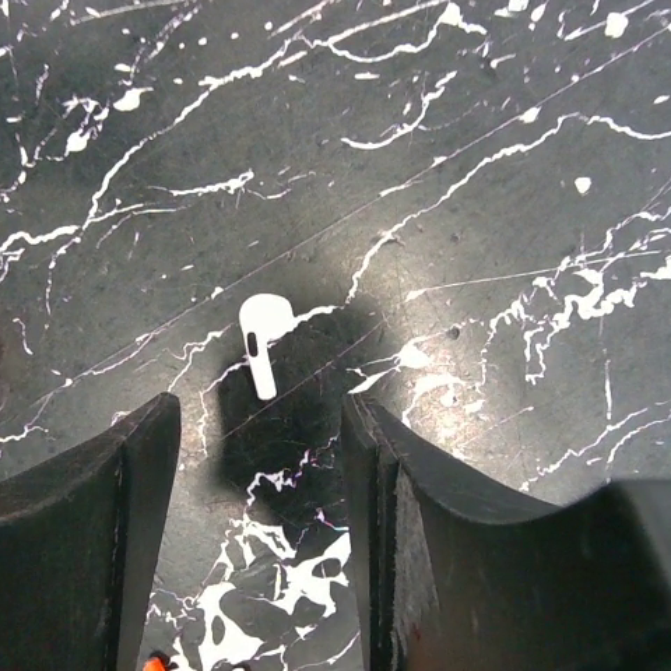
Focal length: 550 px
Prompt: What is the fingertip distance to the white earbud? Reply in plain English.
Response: The separation between the fingertips and the white earbud measures 1.5 inches.

